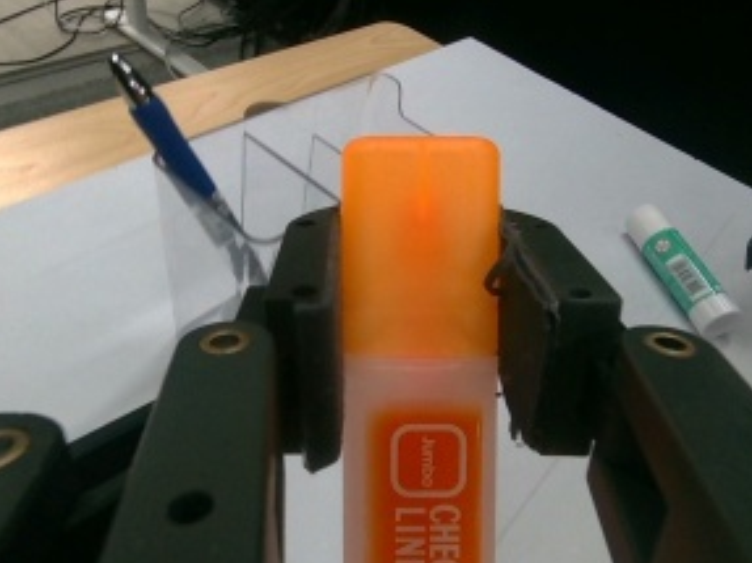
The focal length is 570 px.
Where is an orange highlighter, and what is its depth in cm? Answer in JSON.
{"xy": [402, 318], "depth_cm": 8.8}
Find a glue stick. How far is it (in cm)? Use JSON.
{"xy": [685, 273], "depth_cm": 34.9}
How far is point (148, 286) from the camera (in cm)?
28.8
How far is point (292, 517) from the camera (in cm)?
22.4
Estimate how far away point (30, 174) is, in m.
0.355
